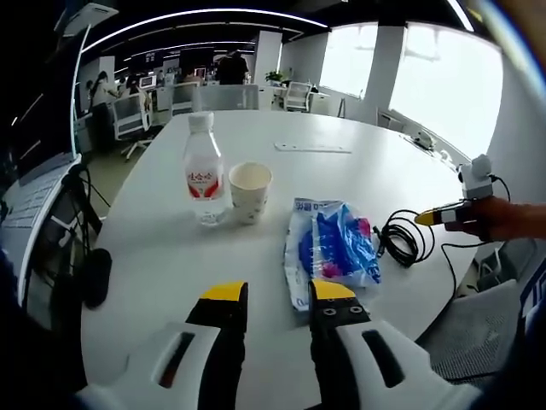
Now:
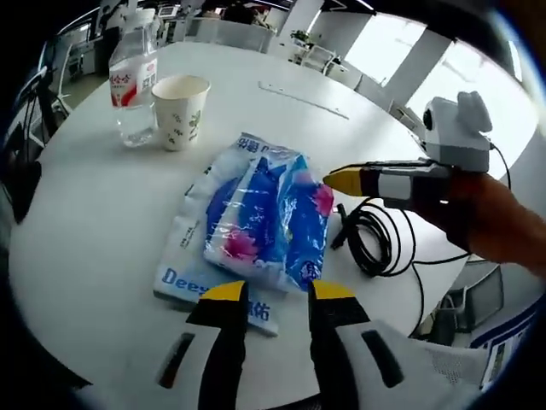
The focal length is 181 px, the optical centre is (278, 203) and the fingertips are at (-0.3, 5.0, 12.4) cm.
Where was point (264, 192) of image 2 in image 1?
[330, 235]
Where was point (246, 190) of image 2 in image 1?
[319, 237]
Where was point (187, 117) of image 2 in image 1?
[263, 199]
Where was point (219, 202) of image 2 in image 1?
[306, 249]
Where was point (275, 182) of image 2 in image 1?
[334, 226]
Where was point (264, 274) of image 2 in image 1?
[352, 279]
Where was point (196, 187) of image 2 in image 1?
[288, 245]
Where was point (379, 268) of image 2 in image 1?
[412, 258]
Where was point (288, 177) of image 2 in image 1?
[341, 220]
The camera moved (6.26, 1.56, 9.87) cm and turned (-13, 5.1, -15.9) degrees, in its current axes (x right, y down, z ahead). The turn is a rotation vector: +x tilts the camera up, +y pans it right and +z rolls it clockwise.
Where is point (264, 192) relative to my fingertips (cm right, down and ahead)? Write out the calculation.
Same point in image 1: (330, 235)
Lens distortion: too large to triangulate
Depth ≈ 18.0 cm
Right of the camera = (x - centre x) * depth / focal length = (264 - 278) * 18.0 / 181 = -1.4 cm
Down from the camera = (y - centre y) * depth / focal length = (192 - 203) * 18.0 / 181 = -1.1 cm
Offset = (right, down, depth) - fingertips = (-1.4, -1.1, 18.0) - (-0.3, 5.0, 12.4) = (-1.1, -6.1, 5.6) cm
Between the fingers? no
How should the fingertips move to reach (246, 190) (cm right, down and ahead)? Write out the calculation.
Same point in image 1: (319, 237)
Lens distortion: small
Without the rotation = (319, 237) rotated by (13, -5.1, 15.9) degrees = (297, 203)
Parallax in x = 297 - 246 = 51 px
Pixels from centre = 297 - 278 = 19 px
Depth = (focal length * move right - pixels from centre * move ahead) / parallax = (181 * 6.26 - 19 * 9.87) / 51 = (1133.06 - 187.53) / 51 = 945.53 / 51 = 18.5 cm
Right of the camera = (x - centre x) * depth / focal length = (246 - 278) * 18.5 / 181 = -3.3 cm
Down from the camera = (y - centre y) * depth / focal length = (190 - 203) * 18.5 / 181 = -1.3 cm
Offset = (right, down, depth) - fingertips = (-3.3, -1.3, 18.5) - (-0.3, 5.0, 12.4) = (-3.0, -6.3, 6.1) cm
Between the fingers? no
